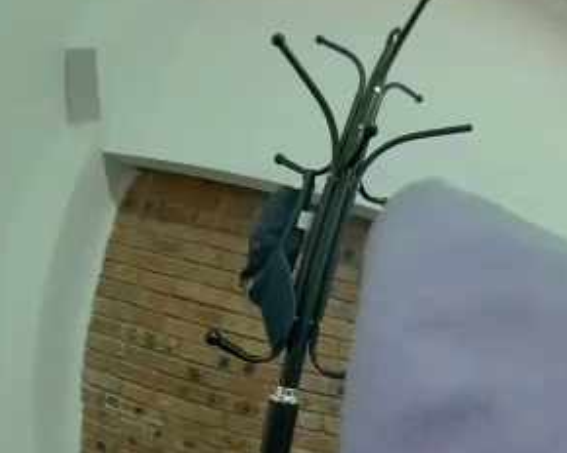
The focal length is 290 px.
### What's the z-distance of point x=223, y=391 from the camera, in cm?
around 82.4 centimeters

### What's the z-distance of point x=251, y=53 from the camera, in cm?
around 98.8 centimeters

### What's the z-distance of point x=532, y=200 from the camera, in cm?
around 71.1 centimeters

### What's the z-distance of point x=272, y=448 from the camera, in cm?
around 39.1 centimeters

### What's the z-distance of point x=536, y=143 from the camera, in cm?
around 76.7 centimeters

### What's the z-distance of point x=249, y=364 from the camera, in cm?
around 83.7 centimeters

